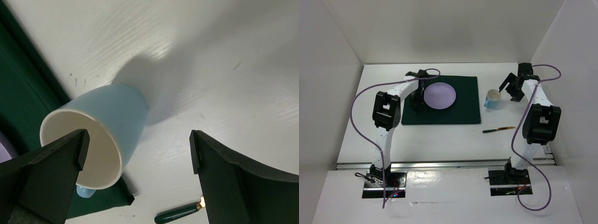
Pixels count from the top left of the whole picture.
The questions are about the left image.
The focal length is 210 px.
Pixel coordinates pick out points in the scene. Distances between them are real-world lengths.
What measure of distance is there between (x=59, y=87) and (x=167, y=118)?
0.15 m

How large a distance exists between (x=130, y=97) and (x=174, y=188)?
0.16m

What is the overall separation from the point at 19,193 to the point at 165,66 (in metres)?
0.18

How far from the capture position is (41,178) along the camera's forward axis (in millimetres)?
90

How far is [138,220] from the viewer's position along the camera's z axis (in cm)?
35.5

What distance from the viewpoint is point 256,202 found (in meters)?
0.07

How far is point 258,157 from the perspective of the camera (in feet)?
0.79

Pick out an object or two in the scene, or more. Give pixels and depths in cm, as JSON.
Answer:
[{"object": "cup", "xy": [115, 114], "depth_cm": 17.9}]

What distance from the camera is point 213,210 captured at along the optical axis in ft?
0.35

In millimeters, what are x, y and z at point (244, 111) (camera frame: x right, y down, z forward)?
(102, -1, 223)

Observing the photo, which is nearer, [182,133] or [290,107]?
[290,107]

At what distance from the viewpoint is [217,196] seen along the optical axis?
0.10m

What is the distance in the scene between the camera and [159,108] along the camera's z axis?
25.2 centimetres

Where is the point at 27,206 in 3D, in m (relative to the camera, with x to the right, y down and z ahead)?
(-0.048, 0.037, 0.080)

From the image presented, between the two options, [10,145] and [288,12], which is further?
[10,145]

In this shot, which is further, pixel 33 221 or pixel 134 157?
pixel 134 157

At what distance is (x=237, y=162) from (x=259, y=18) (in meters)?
0.15

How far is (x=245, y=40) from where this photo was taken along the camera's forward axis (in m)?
0.19
